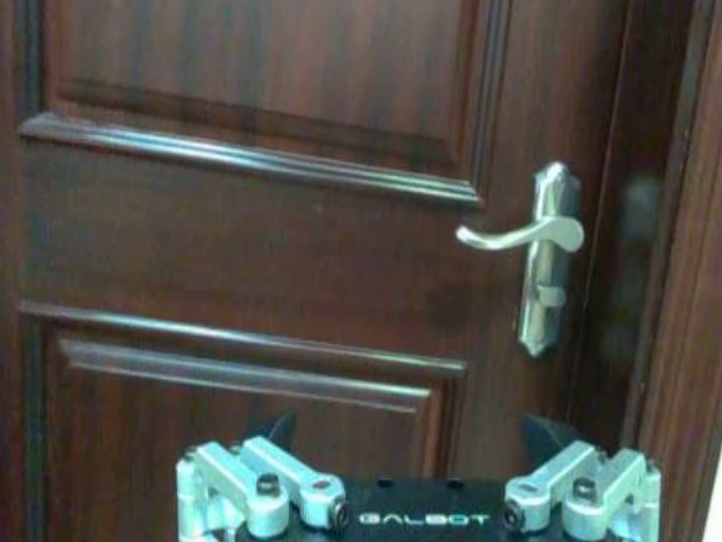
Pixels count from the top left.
What's the length of the vector from the spot at column 73, row 301 to the door located at column 262, row 176 in cm? Digits only. -> 21.4
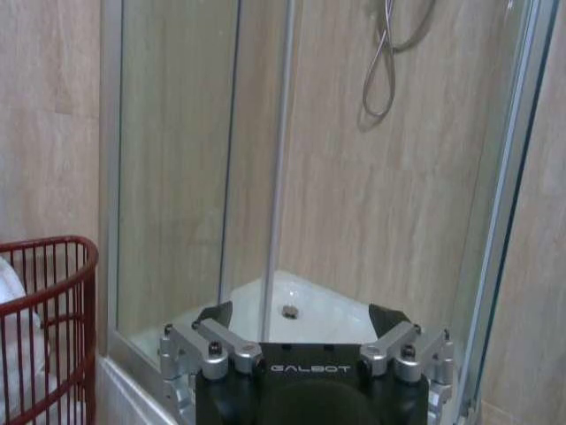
What's the length of the vector from the spot at column 394, row 197 to the shower located at column 301, row 314 in cm? Digits only. -> 51.7
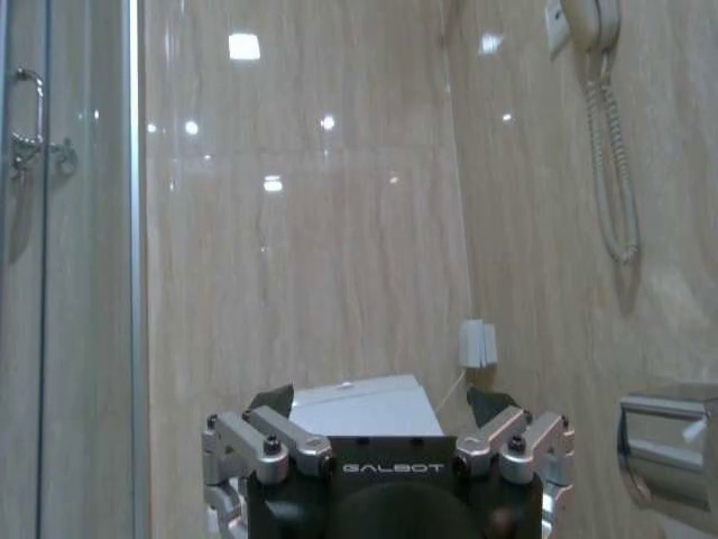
What's the length of the vector from the tiled wall located at column 303, row 246 to the metal paper holder located at column 673, row 444 in cm? Digits only. -> 100.8
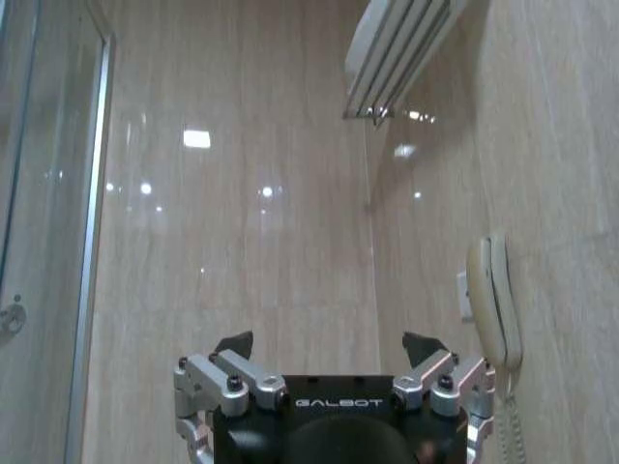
What's the length of the vector from the spot at column 34, row 210 to the phone located at column 493, row 299 in cm? Digits only. -> 117.1
